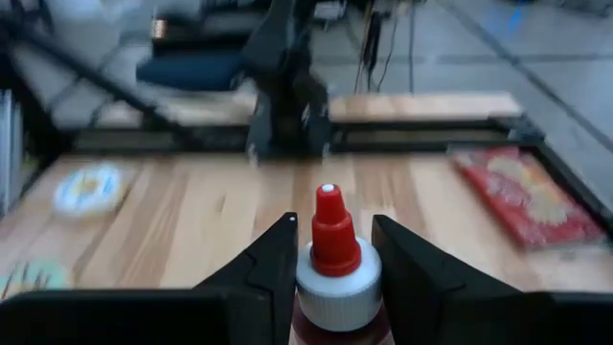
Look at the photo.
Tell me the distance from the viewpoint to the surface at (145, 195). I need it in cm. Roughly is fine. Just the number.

42

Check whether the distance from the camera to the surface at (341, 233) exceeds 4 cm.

yes

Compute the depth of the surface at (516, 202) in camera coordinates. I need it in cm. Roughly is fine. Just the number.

38

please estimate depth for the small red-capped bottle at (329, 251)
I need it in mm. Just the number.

85

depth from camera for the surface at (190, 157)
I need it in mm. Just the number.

480

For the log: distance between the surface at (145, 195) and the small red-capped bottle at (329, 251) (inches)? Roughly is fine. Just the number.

16

